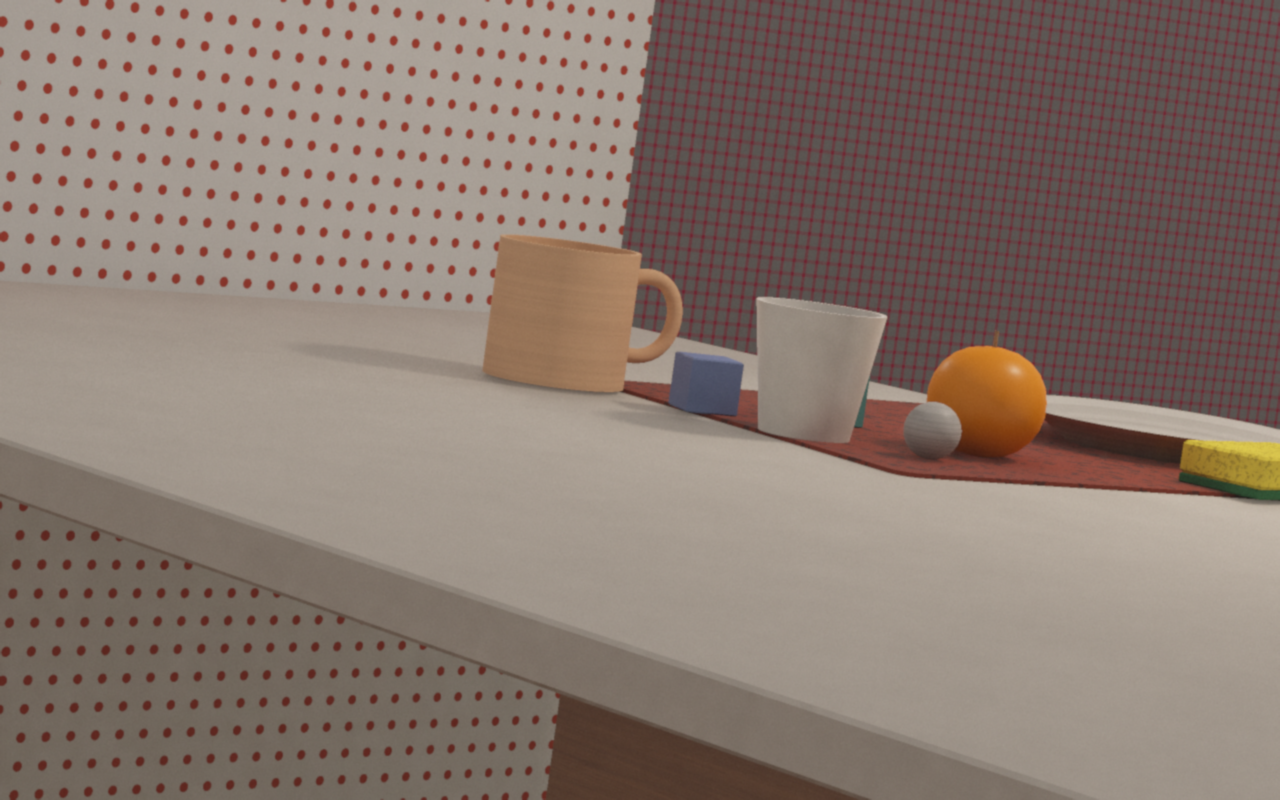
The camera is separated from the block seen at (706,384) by 2.2 m.
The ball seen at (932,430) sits 2.1 m from the camera.
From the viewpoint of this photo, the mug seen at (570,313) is 2.2 m away.
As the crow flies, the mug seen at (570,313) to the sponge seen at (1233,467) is 0.4 m.
